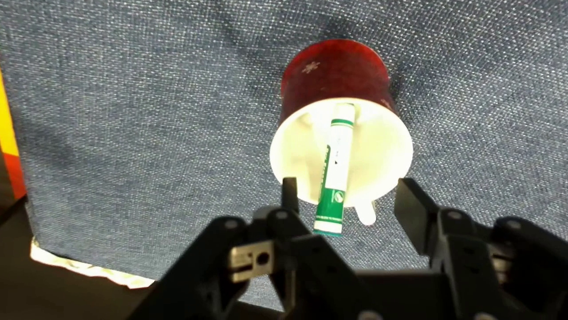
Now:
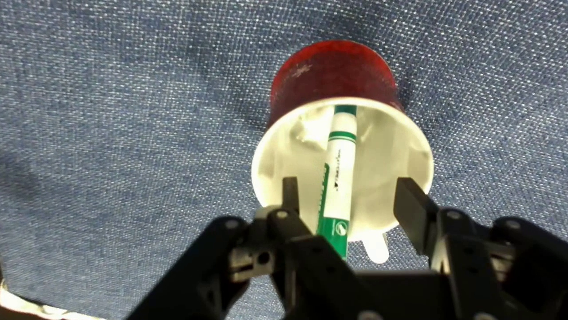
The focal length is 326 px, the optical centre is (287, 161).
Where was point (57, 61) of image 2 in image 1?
[96, 50]
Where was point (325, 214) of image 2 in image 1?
[326, 185]
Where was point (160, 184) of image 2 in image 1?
[181, 156]
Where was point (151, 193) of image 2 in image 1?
[173, 164]
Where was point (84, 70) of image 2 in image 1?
[119, 58]
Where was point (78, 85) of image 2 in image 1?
[113, 70]
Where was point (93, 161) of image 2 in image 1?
[123, 136]
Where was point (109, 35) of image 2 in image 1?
[143, 29]
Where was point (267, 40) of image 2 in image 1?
[280, 38]
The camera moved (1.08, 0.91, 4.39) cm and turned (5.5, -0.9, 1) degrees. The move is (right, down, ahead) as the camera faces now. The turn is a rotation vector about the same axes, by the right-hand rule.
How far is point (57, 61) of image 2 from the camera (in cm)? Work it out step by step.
In image 1: (96, 50)
Lens distortion: small
Corrected for the turn = (96, 50) rotated by (-5.5, 0.9, -1) degrees = (106, 88)
Parallax in x = 106 − 57 = 49 px
Pixels from centre = 106 − 287 = -181 px
Depth = (focal length × move right − pixels from centre × move ahead) ÷ parallax = (326 × 1.08 − (-181) × 4.39) ÷ 49 = (352.08 − (-794.59)) ÷ 49 = 1146.67 ÷ 49 = 23.4 cm
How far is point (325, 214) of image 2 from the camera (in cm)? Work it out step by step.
In image 1: (326, 185)
Lens distortion: small
Corrected for the turn = (326, 185) rotated by (-5.5, 0.9, -1) degrees = (332, 216)
Parallax in x = 332 − 325 = 7 px, too small to triangulate
Depth ≈ 16.4 cm
